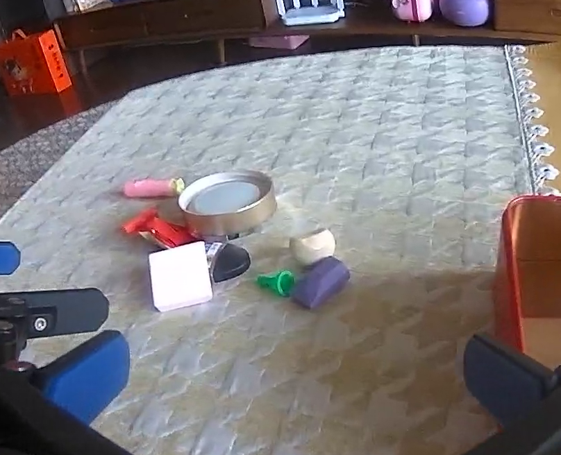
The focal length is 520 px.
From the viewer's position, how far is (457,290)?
0.314 m

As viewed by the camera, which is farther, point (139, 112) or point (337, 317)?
point (139, 112)

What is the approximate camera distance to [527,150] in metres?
0.414

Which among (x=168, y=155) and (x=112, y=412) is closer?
(x=112, y=412)

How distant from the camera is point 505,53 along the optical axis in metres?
0.582

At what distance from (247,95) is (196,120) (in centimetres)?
7.0

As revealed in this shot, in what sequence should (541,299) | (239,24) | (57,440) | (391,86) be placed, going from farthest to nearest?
(239,24), (391,86), (541,299), (57,440)

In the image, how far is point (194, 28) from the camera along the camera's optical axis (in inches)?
77.98

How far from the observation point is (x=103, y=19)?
83.54 inches

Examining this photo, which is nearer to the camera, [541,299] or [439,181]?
[541,299]

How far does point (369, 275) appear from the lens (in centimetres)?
34.1

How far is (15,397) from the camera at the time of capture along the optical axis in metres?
0.074

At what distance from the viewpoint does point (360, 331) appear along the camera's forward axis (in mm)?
306

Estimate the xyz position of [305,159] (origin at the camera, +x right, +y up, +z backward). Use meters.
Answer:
(0.022, 0.062, -0.470)

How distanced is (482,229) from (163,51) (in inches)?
88.31

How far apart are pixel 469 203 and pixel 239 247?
0.582ft

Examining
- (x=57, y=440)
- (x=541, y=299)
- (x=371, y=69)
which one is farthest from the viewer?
(x=371, y=69)

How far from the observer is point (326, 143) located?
483 mm

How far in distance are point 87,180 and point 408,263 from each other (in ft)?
1.166

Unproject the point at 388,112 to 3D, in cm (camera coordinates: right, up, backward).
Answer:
(11.0, 11.8, -51.3)

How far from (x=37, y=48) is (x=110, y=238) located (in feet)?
7.287

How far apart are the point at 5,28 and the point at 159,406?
2881mm

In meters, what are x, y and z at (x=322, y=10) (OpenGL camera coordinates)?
(0.155, 0.826, -1.840)
